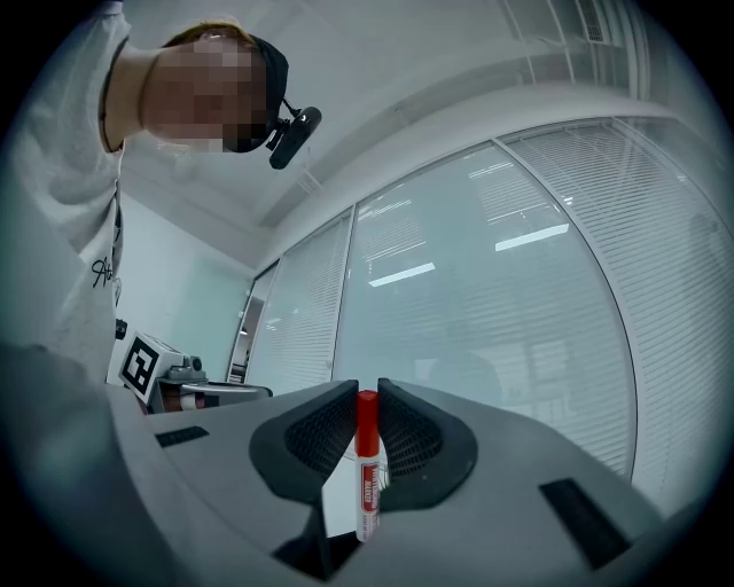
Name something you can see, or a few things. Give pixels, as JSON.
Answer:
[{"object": "pen", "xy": [365, 470]}]

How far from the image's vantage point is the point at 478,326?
486 millimetres

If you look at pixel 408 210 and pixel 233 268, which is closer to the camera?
pixel 408 210

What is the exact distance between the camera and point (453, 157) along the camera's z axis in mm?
870

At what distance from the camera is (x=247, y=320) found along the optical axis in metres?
2.071

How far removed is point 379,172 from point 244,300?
232.8cm

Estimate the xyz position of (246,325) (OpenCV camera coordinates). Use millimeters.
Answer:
(-1658, 416, 2048)

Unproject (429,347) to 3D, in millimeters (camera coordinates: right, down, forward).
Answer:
(207, 182, 556)

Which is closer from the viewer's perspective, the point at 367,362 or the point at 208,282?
the point at 367,362

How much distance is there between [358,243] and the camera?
1.049 meters

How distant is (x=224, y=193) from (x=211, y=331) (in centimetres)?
224.9

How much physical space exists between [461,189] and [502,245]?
41.2 cm

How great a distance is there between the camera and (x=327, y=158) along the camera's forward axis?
1911mm

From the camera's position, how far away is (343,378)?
70.4 cm

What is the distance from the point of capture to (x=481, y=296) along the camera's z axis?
1.693ft

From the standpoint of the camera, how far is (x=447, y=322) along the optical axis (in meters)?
0.552

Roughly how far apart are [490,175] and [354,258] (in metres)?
0.858

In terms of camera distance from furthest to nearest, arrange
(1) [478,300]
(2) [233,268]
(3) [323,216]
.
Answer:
(2) [233,268] > (3) [323,216] > (1) [478,300]
